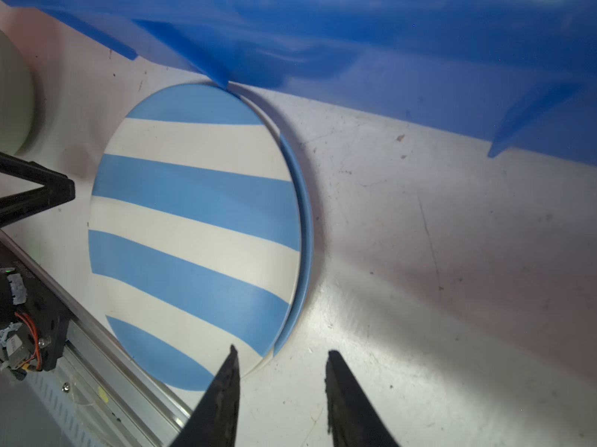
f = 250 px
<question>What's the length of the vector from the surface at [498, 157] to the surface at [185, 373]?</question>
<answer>21.8 centimeters</answer>
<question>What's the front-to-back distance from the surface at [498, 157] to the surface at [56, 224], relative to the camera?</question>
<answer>14.3 centimeters</answer>
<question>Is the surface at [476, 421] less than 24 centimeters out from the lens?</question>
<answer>yes</answer>
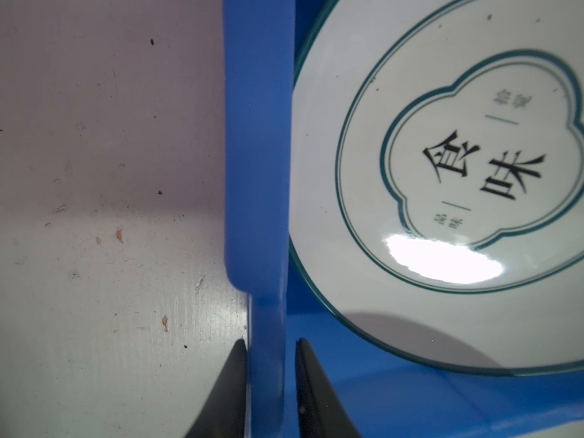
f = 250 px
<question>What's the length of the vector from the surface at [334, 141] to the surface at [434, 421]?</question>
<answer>13.1 centimeters</answer>
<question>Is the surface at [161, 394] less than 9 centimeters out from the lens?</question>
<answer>no</answer>
